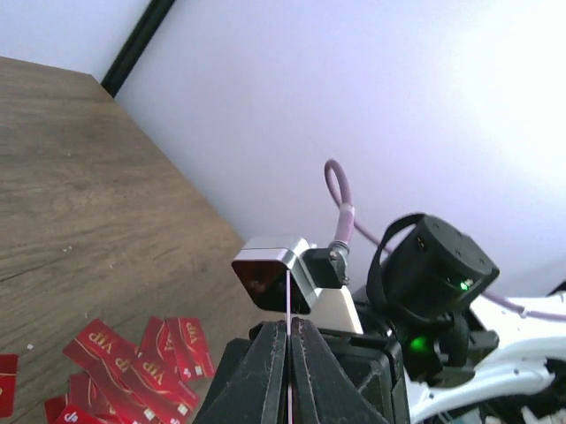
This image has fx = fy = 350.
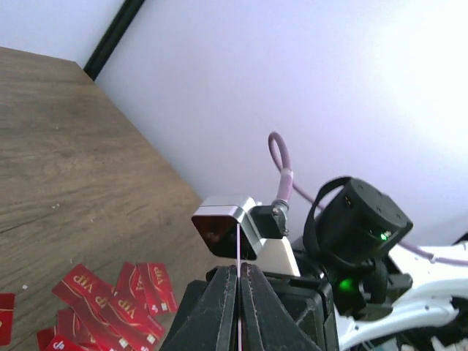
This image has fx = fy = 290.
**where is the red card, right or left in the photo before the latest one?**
left

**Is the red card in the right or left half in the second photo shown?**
left

